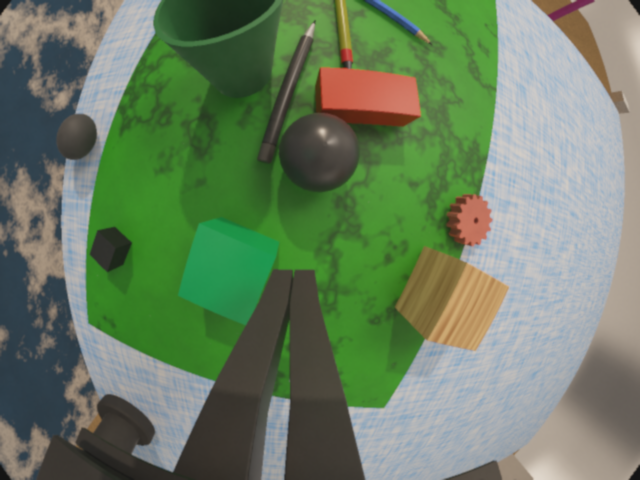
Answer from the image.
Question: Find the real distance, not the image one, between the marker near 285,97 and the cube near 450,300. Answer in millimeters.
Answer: 184

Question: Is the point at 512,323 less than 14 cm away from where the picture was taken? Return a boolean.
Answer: false

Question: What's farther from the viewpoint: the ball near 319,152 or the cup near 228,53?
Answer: ball

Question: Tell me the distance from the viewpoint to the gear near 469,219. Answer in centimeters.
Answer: 18.5

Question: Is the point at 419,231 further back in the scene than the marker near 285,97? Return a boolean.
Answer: true

